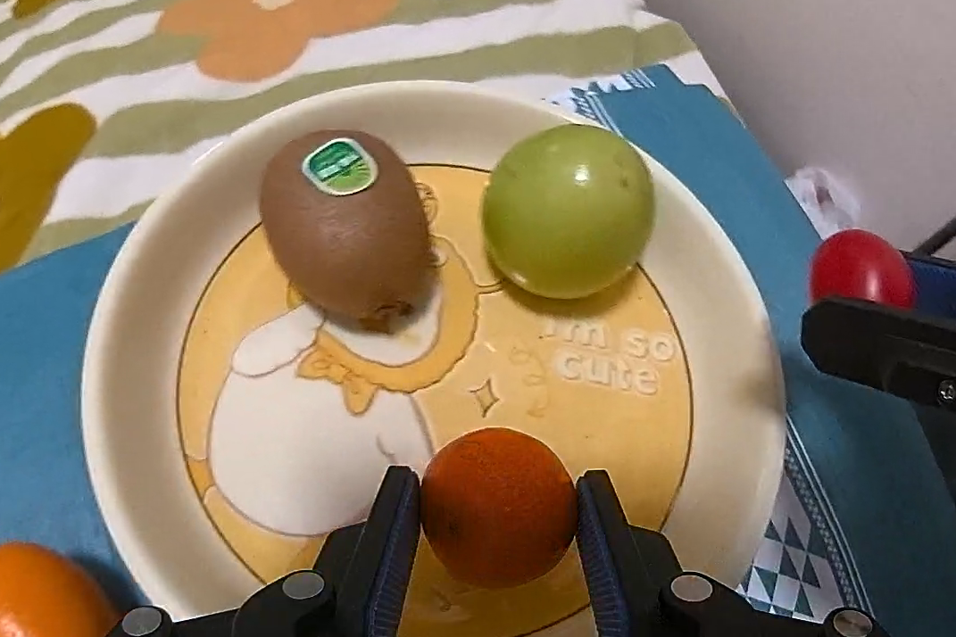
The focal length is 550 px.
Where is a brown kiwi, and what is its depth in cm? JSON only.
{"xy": [347, 235], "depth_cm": 14.3}
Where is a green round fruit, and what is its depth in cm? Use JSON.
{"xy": [568, 210], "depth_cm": 14.6}
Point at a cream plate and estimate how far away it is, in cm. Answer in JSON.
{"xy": [146, 298], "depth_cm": 13.8}
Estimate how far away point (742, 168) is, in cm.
23.1
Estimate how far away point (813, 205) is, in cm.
63.6
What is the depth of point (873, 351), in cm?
9.6
